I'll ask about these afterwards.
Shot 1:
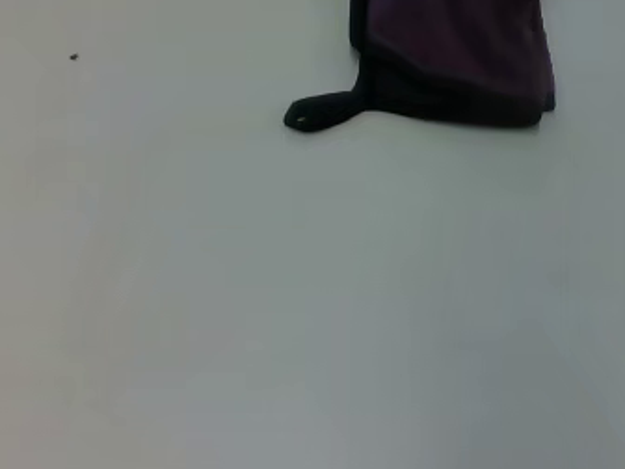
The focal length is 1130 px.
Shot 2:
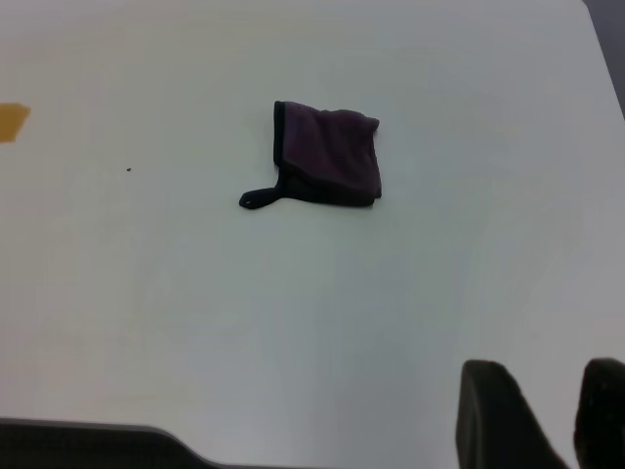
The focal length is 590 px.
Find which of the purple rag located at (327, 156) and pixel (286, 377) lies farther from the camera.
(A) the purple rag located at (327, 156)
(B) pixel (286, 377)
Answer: A
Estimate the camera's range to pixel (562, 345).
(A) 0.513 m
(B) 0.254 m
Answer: A
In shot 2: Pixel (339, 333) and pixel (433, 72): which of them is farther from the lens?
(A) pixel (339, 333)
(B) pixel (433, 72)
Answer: B
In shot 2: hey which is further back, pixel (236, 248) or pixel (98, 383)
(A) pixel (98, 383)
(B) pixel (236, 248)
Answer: B
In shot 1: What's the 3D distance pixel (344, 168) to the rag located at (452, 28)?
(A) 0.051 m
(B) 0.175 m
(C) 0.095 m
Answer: C
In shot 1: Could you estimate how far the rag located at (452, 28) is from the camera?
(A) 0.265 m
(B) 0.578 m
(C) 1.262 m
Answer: B
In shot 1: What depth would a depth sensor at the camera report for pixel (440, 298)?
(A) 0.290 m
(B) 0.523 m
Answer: B
